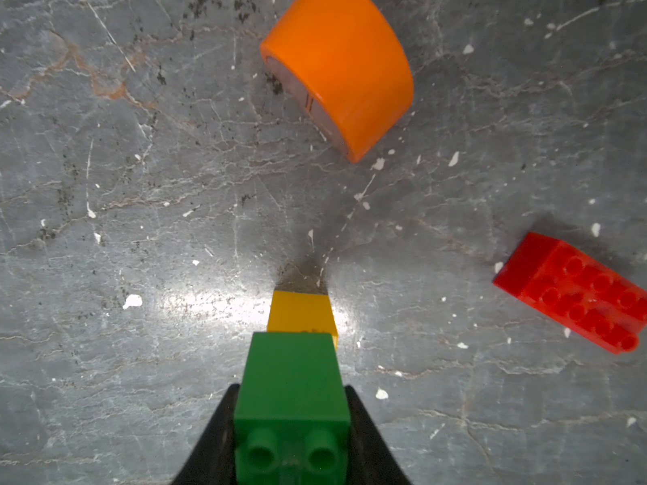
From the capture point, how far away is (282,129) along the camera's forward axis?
0.440 feet

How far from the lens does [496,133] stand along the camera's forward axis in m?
0.145

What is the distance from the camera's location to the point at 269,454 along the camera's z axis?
7.3cm

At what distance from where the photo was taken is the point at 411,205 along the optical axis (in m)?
0.149

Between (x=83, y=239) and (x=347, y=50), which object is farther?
(x=83, y=239)

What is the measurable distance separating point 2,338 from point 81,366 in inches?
1.97

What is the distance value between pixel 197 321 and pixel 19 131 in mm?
129

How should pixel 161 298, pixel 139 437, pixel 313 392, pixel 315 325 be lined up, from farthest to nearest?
pixel 139 437
pixel 161 298
pixel 315 325
pixel 313 392

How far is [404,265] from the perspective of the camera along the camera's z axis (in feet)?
0.515

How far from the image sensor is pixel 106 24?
0.115m

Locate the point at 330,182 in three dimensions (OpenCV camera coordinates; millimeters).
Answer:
(3, -29, 142)

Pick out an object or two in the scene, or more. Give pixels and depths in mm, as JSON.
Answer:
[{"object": "yellow brick", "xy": [299, 313], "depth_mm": 136}, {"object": "red brick", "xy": [578, 293], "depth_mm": 148}, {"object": "small green brick", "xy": [291, 369], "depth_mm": 90}]

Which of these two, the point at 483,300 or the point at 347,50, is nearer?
the point at 347,50

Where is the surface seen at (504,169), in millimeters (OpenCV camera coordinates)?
(90, -35, 149)

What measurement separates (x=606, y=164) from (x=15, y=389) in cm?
36.3

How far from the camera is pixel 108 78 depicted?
120mm

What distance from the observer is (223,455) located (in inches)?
2.70

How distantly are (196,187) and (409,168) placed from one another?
0.362 ft
